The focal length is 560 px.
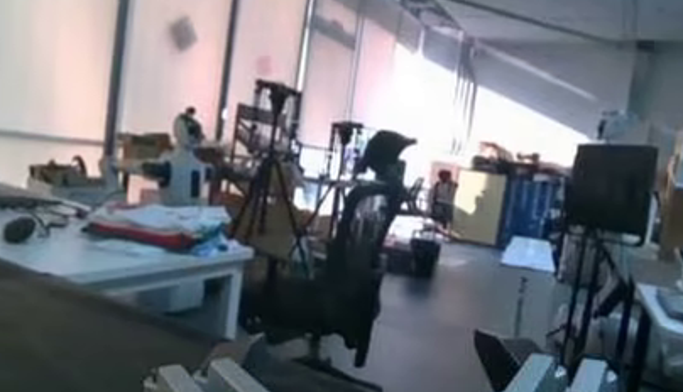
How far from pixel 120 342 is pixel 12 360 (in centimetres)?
12.5

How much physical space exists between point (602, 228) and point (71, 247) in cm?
178.5

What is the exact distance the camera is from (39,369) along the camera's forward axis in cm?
59.8

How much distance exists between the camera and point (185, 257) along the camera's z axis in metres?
1.256

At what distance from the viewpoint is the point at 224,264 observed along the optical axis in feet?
4.490

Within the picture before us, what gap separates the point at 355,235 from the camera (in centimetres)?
211.3

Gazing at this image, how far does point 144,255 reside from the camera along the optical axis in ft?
3.909

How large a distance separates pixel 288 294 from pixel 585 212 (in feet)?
3.911

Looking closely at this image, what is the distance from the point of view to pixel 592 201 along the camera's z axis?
83.94 inches

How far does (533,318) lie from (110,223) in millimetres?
970

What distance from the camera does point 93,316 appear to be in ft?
2.543

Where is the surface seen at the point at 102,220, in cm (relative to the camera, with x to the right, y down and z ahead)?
(-55.8, 5.7, 129.8)

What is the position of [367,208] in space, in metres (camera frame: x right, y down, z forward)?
(0.098, 0.049, 2.096)

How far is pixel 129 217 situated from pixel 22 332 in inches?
25.19

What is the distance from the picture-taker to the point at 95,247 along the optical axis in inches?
47.23

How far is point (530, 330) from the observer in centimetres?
118.2

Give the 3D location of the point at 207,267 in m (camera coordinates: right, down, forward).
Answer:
(-0.316, 0.169, 1.308)
